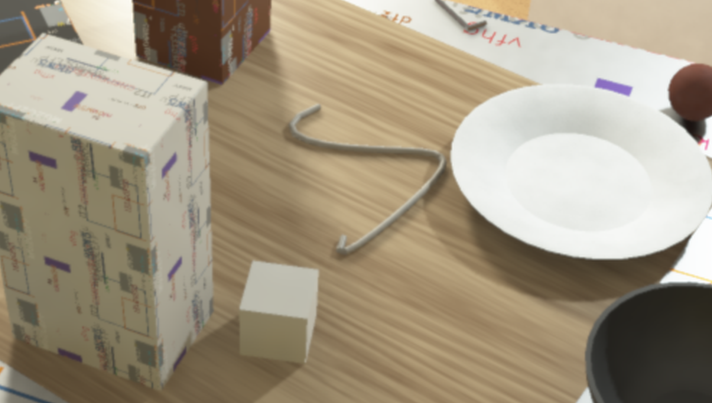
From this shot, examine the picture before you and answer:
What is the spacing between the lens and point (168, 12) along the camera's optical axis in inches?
35.71

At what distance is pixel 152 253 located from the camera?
659 mm

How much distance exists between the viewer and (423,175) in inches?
34.31

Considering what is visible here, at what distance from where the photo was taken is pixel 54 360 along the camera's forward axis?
29.22 inches

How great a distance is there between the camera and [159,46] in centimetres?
93.1

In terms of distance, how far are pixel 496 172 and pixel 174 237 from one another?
0.264 meters

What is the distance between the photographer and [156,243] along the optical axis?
660 mm

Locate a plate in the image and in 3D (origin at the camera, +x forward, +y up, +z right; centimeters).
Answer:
(582,171), at (87.7, 2.0, 14.9)

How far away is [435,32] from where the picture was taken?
99.0cm

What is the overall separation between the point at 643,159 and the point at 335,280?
0.234m

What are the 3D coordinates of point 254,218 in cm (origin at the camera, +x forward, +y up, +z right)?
(83.3, -1.1, -6.3)

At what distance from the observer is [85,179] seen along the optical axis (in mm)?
640

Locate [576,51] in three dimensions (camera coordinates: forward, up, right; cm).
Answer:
(98.2, 11.1, 16.3)

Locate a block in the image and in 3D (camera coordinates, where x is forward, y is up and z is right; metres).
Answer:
[278, 312], at (0.726, -0.060, -0.042)
